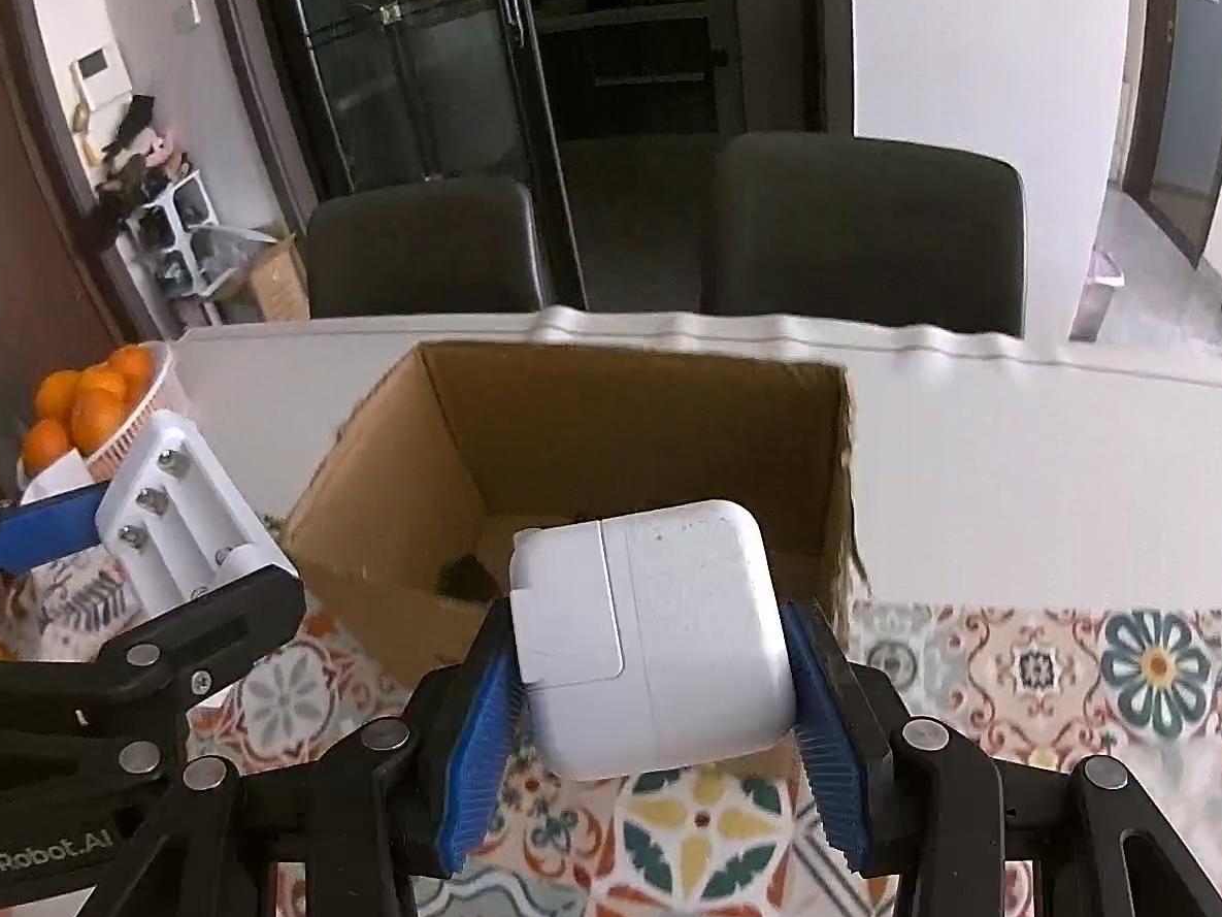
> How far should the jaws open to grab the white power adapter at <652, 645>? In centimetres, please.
~4.1 centimetres
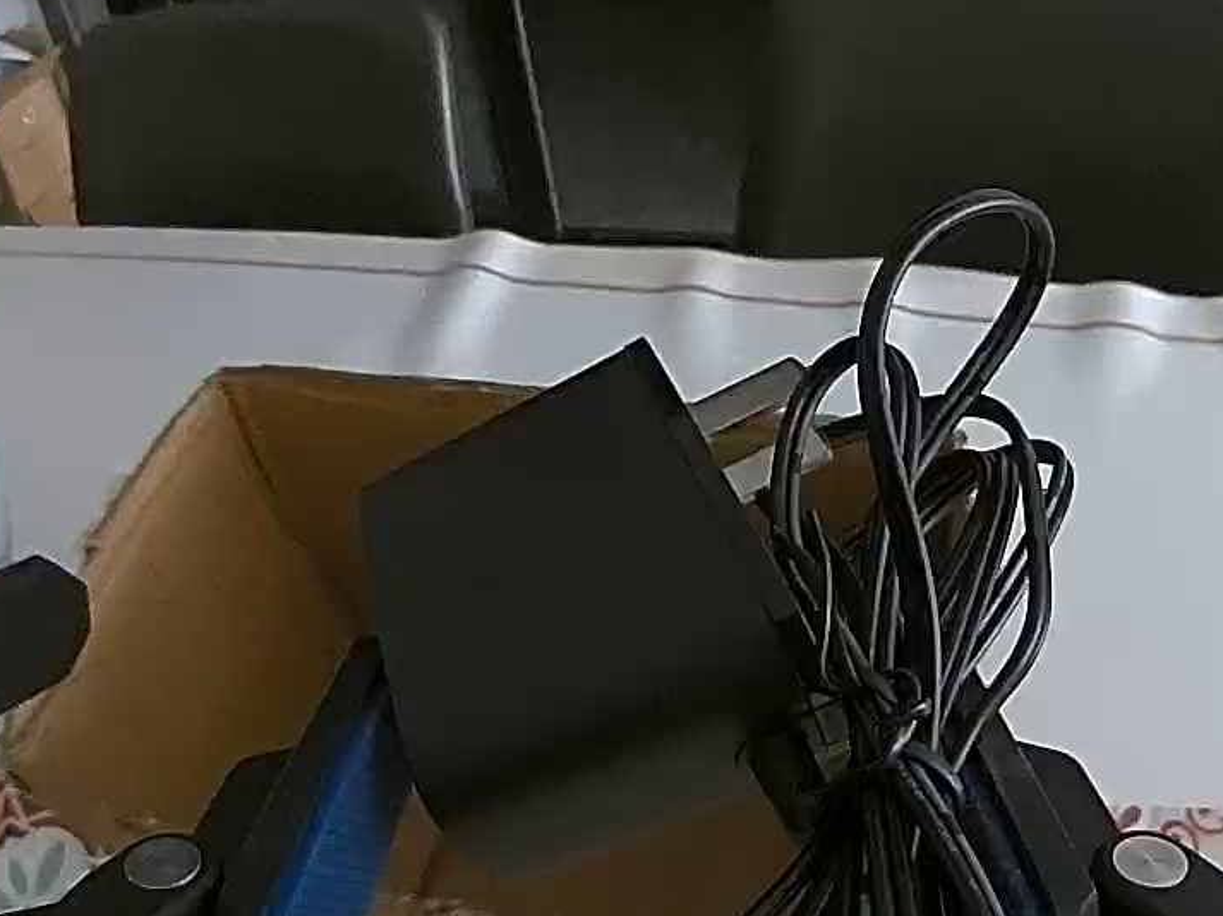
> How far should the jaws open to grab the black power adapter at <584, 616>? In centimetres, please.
~4.2 centimetres
